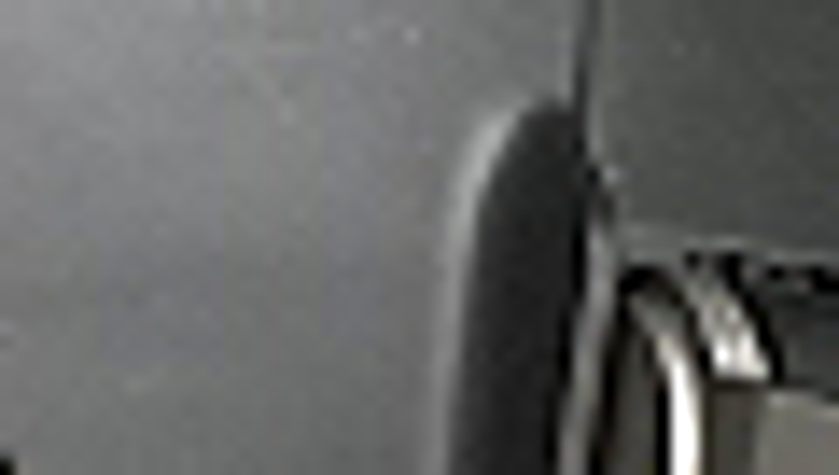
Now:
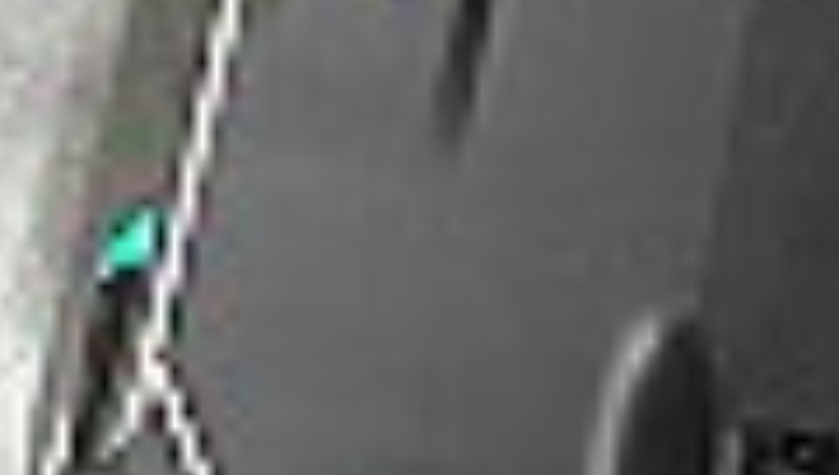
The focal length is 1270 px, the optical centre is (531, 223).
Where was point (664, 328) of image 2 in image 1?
[521, 116]
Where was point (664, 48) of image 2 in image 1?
out of view
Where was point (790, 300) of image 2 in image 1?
[703, 100]
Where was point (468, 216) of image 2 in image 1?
out of view
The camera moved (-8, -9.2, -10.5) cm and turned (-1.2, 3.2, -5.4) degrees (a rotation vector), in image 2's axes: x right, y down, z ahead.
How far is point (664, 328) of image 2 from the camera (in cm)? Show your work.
Same point in image 1: (521, 116)
Lens distortion: small
Corrected for the turn = (521, 116) rotated by (1.2, -3.2, 5.4) degrees = (461, 85)
Parallax in y = 85 - 328 = -243 px
Pixels from centre = 85 - 223 = -138 px
Depth = (focal length · move down - pixels from centre · move ahead) / parallax = (1270 · (-9.2) - (-138) · (-10.5)) / (-243) = (-11684 - 1449) / (-243) = -13133 / (-243) = 54.0 cm
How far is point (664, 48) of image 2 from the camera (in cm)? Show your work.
Same point in image 1: out of view, so can't triangulate
Depth by eye ≈ 54.8 cm
